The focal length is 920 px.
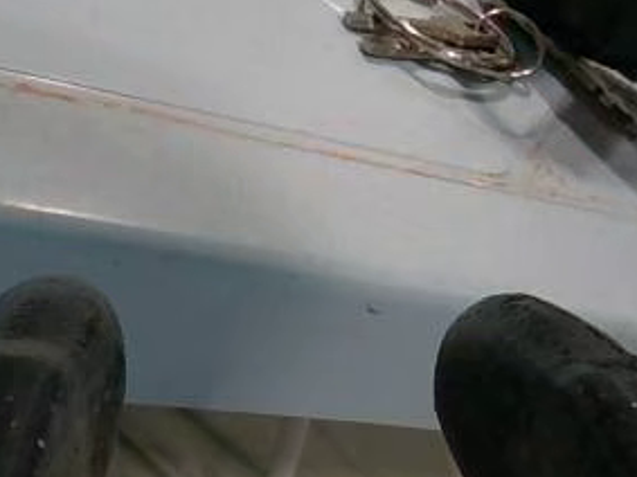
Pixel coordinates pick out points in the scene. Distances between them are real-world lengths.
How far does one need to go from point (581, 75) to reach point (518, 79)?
0.079 feet

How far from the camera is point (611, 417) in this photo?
74 millimetres

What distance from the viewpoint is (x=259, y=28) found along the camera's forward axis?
8.05 inches

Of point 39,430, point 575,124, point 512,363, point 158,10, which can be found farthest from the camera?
point 575,124

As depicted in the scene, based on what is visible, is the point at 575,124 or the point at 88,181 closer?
the point at 88,181

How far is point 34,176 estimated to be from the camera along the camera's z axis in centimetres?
13.9

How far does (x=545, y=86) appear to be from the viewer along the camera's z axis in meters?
0.248

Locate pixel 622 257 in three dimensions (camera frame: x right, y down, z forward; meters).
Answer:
(0.066, 0.004, 0.205)

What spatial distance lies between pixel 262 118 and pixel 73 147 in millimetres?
44

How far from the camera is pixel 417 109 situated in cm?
21.0

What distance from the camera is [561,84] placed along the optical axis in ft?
0.831

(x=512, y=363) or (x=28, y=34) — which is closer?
(x=512, y=363)

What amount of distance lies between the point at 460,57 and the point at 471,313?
0.134 metres

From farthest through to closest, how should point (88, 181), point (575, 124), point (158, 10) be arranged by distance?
point (575, 124) → point (158, 10) → point (88, 181)

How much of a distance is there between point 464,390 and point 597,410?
2.6cm

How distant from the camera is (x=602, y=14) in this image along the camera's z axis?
248 mm

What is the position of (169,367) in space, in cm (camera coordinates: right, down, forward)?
(-2.7, 2.3, 15.9)

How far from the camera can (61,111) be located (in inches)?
6.03

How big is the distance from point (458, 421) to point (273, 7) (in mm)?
137

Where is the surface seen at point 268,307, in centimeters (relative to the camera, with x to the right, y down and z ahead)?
(-0.9, 1.2, 15.7)

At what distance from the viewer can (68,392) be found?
0.073 m

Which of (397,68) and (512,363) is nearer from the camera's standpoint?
(512,363)
